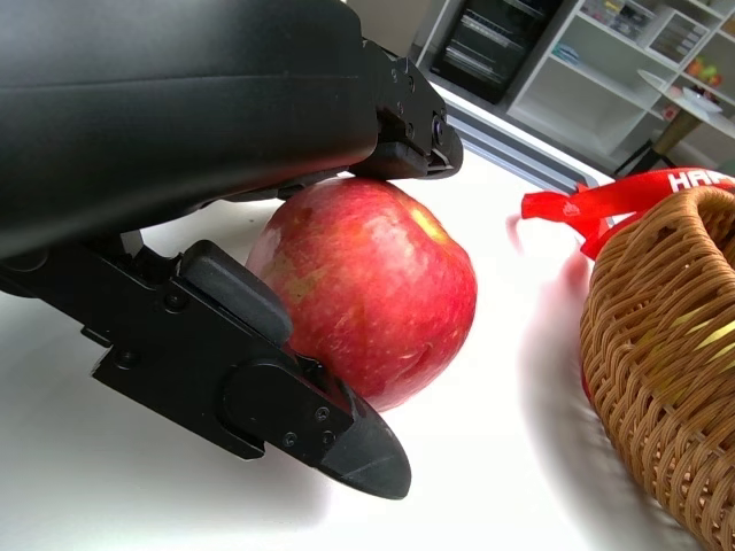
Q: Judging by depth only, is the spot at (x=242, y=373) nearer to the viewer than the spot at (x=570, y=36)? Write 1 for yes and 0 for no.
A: 1
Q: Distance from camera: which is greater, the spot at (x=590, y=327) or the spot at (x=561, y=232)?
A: The spot at (x=561, y=232)
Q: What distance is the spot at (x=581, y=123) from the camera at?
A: 280.4 centimeters
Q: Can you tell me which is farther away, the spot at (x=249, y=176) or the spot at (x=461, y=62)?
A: The spot at (x=461, y=62)
